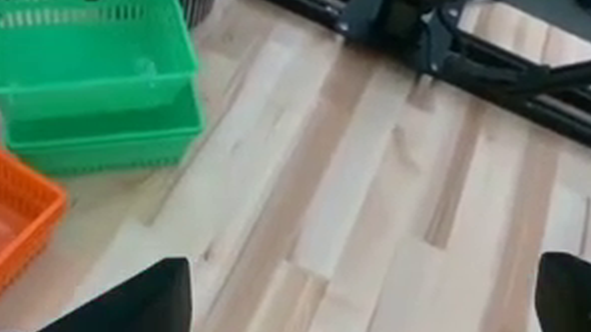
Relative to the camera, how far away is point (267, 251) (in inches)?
22.28

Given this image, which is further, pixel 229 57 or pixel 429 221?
pixel 229 57

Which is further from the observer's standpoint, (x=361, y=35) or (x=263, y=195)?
(x=361, y=35)

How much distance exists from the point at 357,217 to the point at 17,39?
33.8 centimetres

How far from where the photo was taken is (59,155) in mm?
527

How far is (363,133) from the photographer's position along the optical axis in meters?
0.674

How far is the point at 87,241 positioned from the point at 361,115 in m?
0.310

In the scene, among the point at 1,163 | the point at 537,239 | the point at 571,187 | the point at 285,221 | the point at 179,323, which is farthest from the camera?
the point at 571,187

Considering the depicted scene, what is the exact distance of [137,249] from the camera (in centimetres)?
53.7

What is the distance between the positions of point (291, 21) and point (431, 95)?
0.597 ft

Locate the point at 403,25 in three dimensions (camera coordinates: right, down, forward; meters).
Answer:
(0.122, -0.159, 0.731)

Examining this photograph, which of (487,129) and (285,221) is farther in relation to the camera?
(487,129)

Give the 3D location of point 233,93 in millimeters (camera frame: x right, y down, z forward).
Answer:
(-64, -75, 666)

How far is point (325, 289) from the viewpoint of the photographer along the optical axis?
556mm

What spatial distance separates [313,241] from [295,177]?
7.0cm

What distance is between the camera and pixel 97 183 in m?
0.565

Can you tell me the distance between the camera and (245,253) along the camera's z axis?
0.559 metres

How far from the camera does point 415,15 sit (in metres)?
0.725

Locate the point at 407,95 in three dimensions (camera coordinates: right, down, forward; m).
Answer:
(0.125, -0.079, 0.726)

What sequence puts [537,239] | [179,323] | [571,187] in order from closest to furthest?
1. [179,323]
2. [537,239]
3. [571,187]

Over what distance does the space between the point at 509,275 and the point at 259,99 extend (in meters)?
0.301

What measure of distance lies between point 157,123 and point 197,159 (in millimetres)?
64

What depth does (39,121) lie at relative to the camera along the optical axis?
20.87 inches
